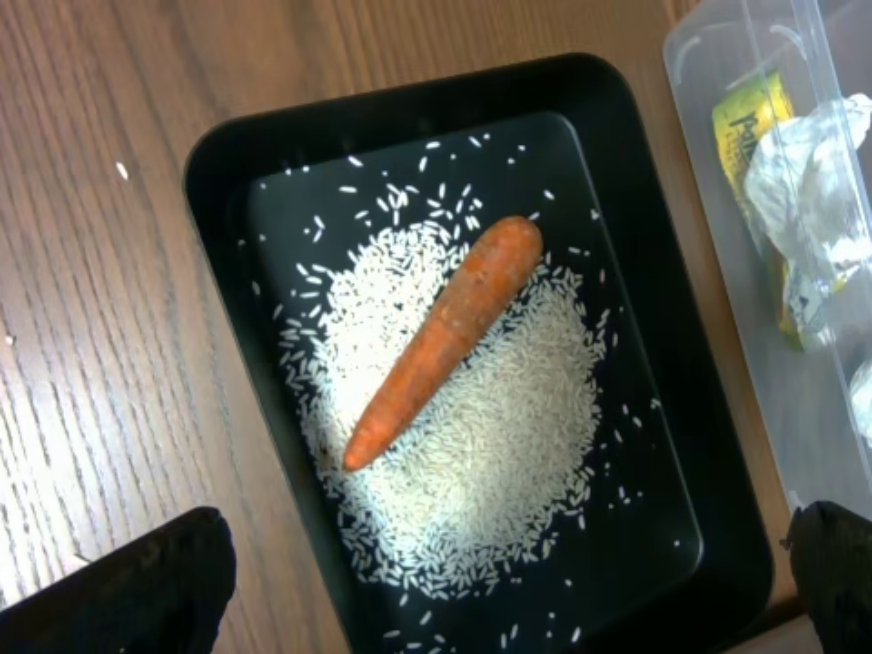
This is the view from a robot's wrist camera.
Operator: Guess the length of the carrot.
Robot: Somewhere around 0.124 metres.
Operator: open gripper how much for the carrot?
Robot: The carrot: about 0.021 metres.
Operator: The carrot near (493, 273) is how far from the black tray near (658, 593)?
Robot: Straight line: 0.185 metres.
